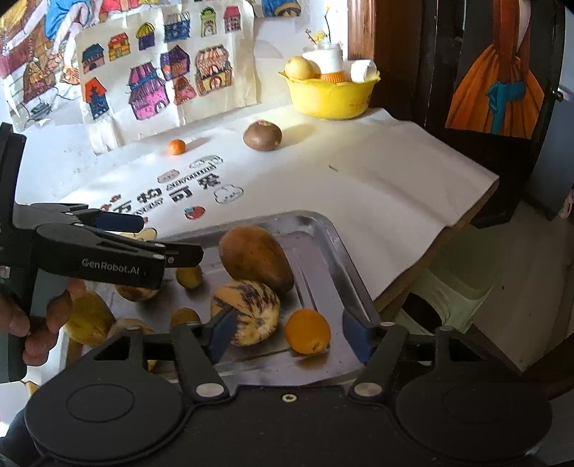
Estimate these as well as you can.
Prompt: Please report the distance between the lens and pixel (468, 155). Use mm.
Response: 825 millimeters

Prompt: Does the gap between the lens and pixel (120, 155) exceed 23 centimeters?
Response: yes

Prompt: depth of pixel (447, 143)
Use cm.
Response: 77.8 centimeters

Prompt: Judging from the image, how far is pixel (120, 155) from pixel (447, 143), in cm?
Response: 95.9 centimeters

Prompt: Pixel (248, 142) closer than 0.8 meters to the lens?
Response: yes

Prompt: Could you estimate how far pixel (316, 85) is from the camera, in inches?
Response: 17.5 inches

